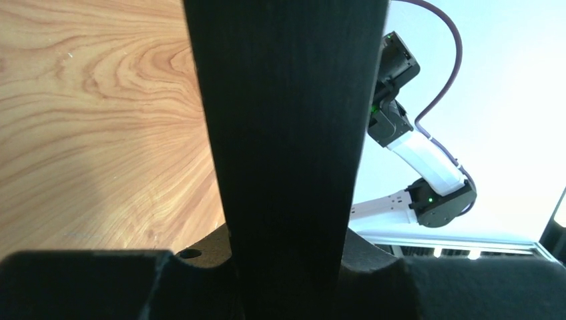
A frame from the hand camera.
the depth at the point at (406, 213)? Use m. Around 0.620 meters.
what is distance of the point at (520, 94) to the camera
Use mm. Roughly 777 millimeters.
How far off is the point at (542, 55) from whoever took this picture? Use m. It's roughly 0.729 meters from the lens.
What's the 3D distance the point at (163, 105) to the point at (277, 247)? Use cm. Just about 15.3 centimeters.
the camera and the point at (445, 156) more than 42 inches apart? No.
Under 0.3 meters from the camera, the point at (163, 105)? Yes.
